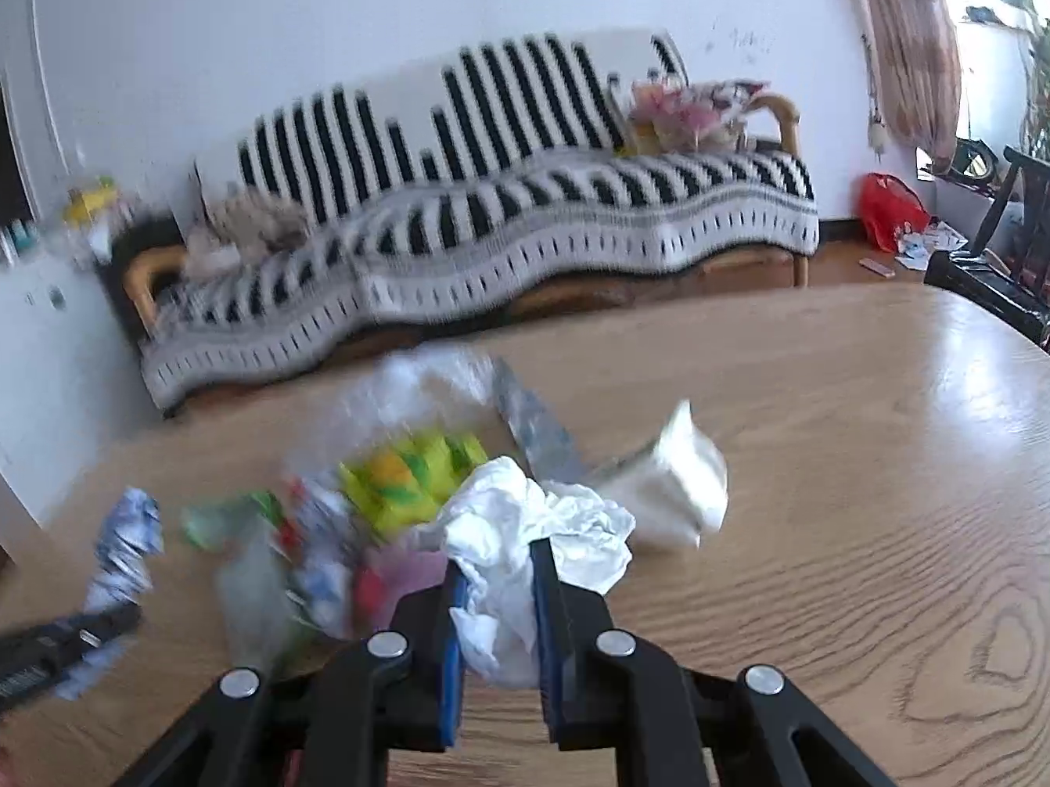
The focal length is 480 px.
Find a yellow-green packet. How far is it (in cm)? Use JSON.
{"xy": [413, 481], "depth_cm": 23.4}
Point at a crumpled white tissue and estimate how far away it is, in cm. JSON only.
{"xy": [538, 520], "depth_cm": 12.4}
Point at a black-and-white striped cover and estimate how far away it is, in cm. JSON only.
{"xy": [499, 238], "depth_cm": 86.6}
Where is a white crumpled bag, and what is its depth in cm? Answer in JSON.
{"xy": [679, 489], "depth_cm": 18.0}
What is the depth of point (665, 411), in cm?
30.4
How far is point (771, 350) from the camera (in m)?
0.333
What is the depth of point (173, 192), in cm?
126.0
